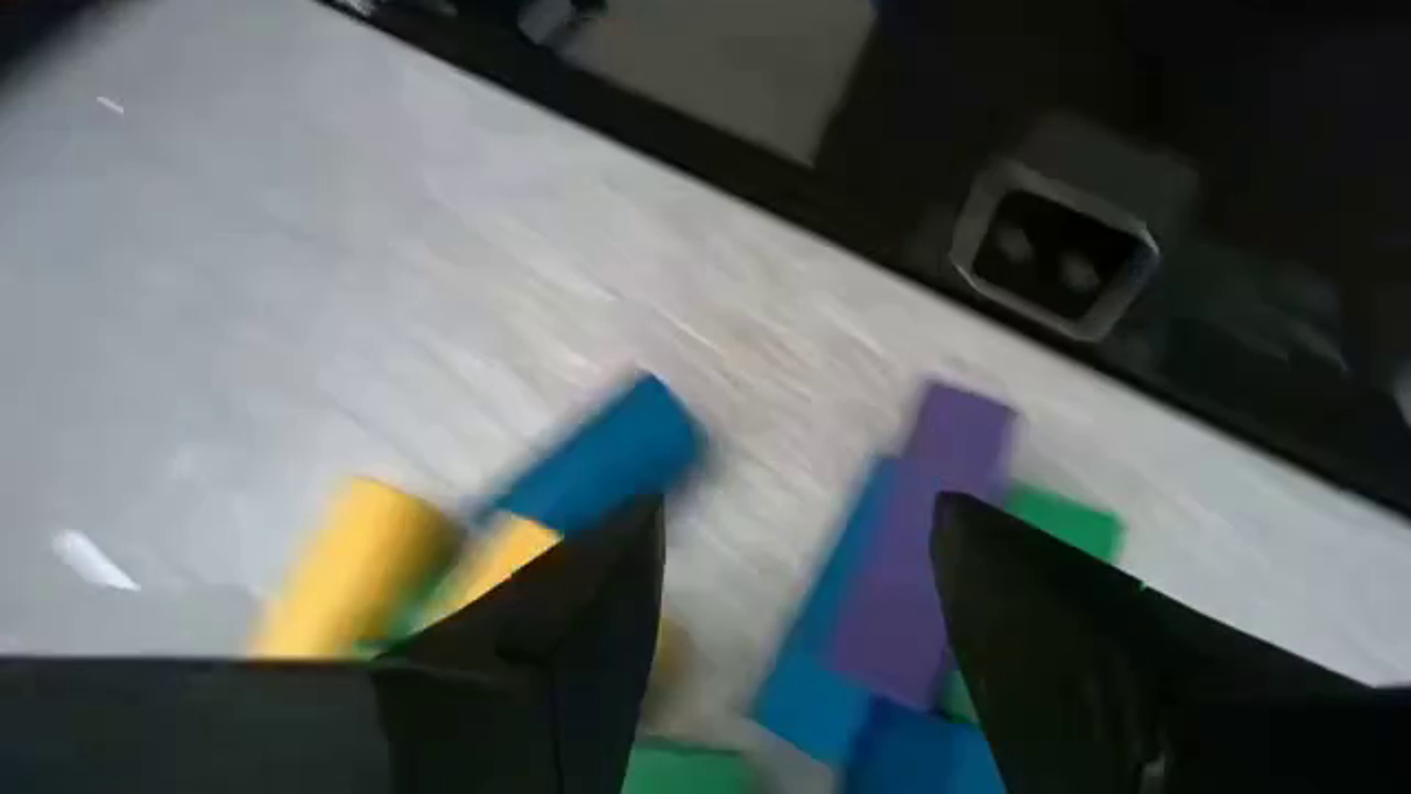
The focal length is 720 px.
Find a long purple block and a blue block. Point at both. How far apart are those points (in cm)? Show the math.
Long purple block: pixel (889, 649), depth ≈ 15.7 cm
Blue block: pixel (810, 704), depth ≈ 16.4 cm
Offset in the image plane ≈ 2.2 cm
Depth offset = 16.4 − 15.7 = 0.7 cm
Total distance = √(offset in the image plane² + depth offset²) = √(2.2² + 0.7²) = 2.3 cm
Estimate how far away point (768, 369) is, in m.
0.219
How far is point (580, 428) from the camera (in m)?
0.188
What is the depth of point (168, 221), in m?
0.276
